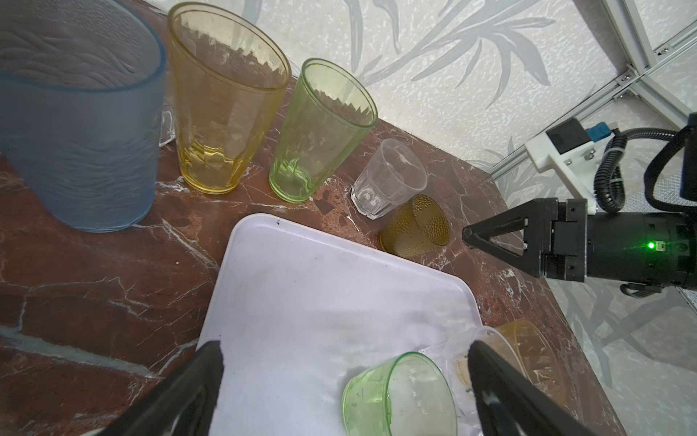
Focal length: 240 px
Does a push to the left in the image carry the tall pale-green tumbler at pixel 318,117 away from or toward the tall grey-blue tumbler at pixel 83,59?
toward
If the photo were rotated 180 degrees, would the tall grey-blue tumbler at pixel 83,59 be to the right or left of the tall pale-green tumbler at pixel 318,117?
right
